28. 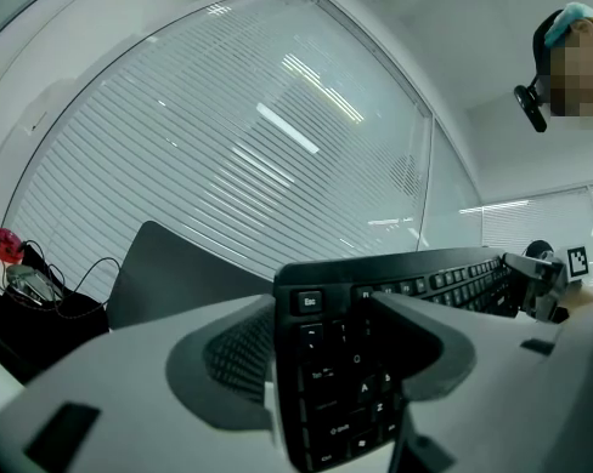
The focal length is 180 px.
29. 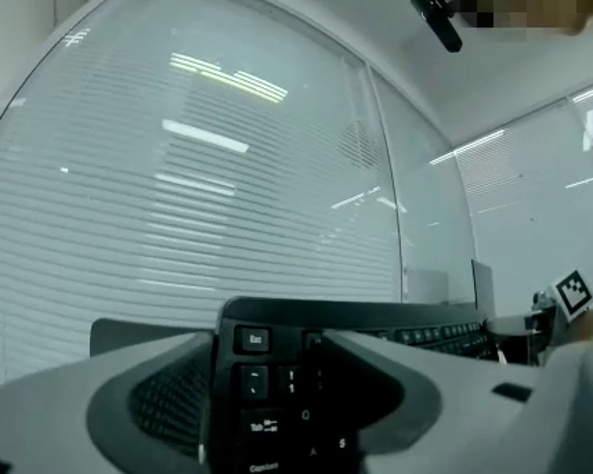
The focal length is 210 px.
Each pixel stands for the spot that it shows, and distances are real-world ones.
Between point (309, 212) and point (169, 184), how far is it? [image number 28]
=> 36.0 centimetres
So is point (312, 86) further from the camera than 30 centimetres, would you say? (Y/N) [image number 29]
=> Y
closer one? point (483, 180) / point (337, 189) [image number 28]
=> Point (337, 189)
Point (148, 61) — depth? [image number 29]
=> 37.8 centimetres
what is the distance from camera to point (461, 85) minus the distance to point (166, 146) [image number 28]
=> 87.5 centimetres
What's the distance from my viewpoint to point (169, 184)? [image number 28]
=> 36.8 centimetres
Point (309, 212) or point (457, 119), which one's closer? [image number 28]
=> Point (309, 212)
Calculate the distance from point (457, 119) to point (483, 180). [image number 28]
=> 77.6 centimetres
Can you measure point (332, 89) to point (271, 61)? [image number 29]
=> 29.7 centimetres
